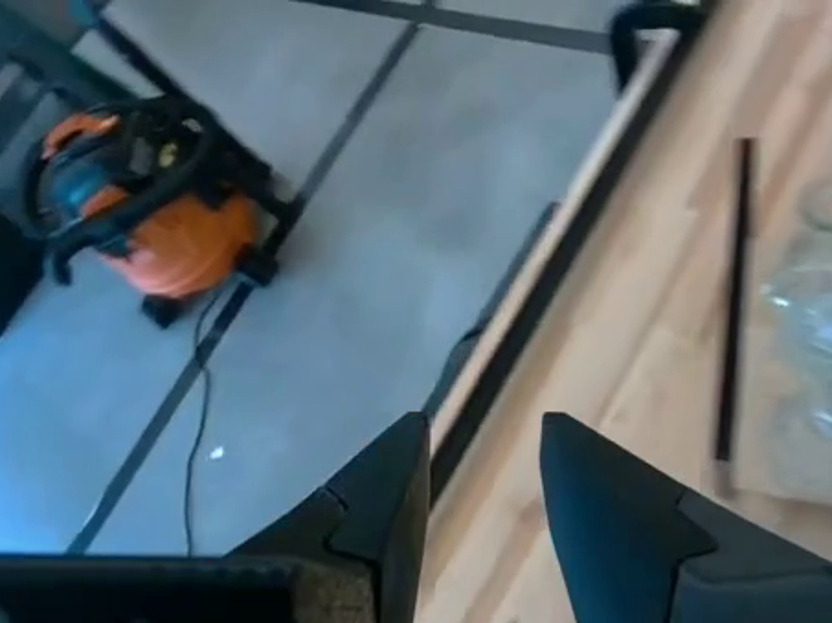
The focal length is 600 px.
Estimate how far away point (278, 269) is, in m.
1.948
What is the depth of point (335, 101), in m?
2.134
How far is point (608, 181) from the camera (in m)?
0.592
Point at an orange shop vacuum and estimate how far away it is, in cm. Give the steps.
Position in the image: (134, 175)
Endpoints: (46, 245), (248, 178)
Span in the image = √((248 − 46)² + (245 − 178)²) = 213 px
Physical span ≈ 60.4 cm
Distance from the camera = focal length × physical span ÷ span in the image = 600 × 60.4 ÷ 213 = 170.1 cm
